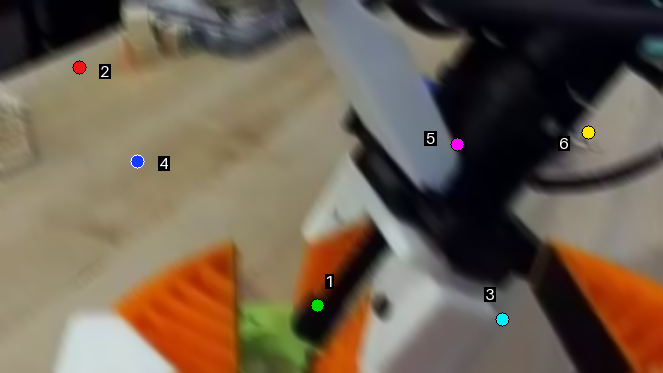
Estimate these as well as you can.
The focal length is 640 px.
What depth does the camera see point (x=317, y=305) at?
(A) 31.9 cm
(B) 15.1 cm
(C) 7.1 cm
(A) 31.9 cm
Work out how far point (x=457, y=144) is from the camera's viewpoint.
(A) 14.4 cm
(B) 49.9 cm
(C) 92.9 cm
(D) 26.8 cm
(D) 26.8 cm
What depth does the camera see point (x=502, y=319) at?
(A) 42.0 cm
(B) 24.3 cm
(A) 42.0 cm
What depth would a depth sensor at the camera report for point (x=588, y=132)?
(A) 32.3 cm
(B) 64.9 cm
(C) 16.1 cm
(B) 64.9 cm
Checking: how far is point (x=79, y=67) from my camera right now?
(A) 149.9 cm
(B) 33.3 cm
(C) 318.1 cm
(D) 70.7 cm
(D) 70.7 cm
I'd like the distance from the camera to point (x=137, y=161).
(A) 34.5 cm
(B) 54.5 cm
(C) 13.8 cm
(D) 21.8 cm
(B) 54.5 cm
